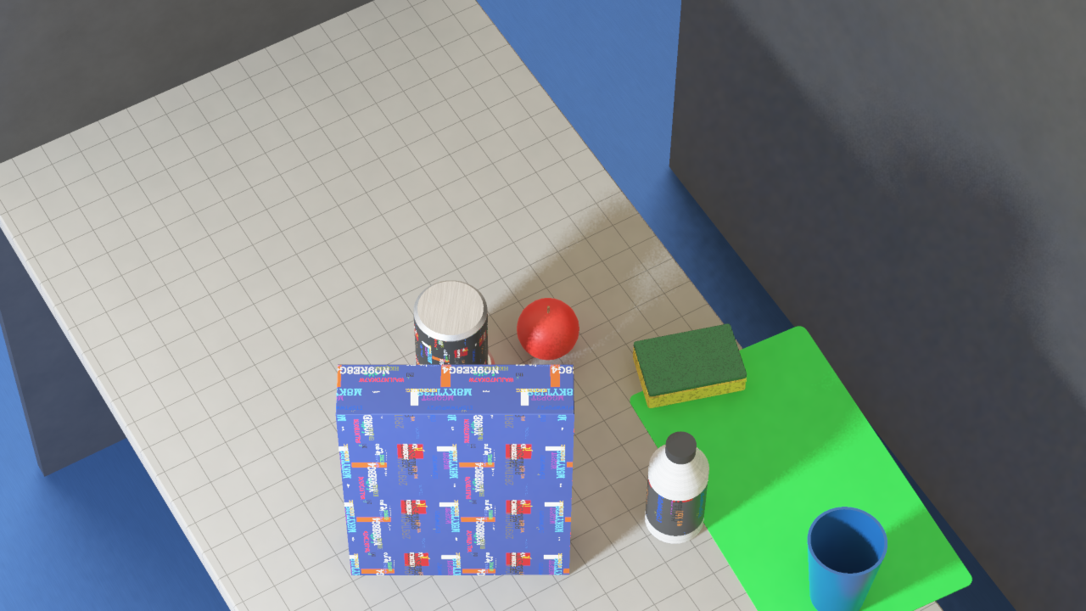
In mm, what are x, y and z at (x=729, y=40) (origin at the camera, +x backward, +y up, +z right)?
(-3494, 333, 234)

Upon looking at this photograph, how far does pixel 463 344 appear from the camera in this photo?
2.770 m

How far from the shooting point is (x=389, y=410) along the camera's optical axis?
8.297 ft

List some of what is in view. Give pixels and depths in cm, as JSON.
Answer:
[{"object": "cup", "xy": [843, 557], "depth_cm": 275.2}, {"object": "box", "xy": [456, 468], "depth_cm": 260.4}]

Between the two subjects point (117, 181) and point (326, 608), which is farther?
point (117, 181)

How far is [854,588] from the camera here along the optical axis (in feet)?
8.790

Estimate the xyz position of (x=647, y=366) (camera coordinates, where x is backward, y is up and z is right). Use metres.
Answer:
(-2.879, -0.063, 0.108)

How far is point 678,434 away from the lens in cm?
270.0

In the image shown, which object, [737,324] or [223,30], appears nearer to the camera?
[223,30]

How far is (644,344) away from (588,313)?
0.290 ft

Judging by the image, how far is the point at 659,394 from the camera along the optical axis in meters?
2.863

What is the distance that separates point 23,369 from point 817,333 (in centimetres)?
102.8

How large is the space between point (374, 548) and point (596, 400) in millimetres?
309

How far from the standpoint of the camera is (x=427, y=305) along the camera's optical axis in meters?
2.781

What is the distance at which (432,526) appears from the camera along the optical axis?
2691mm

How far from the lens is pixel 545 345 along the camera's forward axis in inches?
113.28

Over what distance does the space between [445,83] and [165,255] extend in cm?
38.1

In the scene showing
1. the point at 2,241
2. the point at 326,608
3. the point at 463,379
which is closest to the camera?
the point at 463,379
